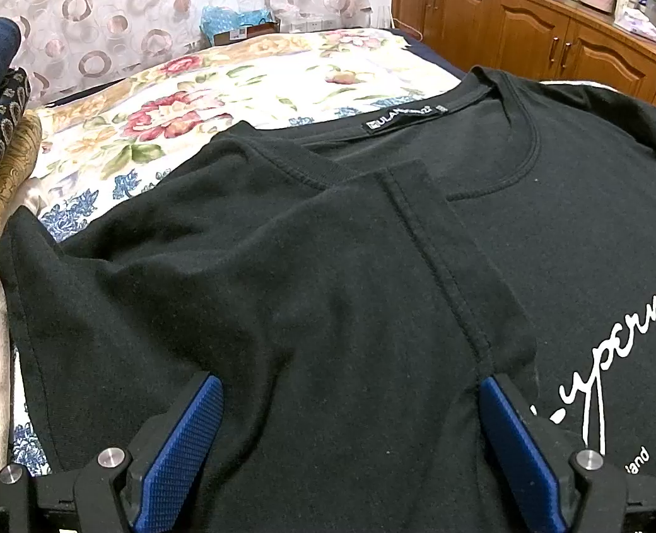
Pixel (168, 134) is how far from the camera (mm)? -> 712 mm
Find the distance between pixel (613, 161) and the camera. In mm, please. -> 200 mm
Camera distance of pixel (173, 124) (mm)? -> 740 mm
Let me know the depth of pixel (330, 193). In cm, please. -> 16.1 cm
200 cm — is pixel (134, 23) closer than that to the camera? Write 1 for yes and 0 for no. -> 1
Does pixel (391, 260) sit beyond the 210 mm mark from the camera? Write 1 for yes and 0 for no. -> 0
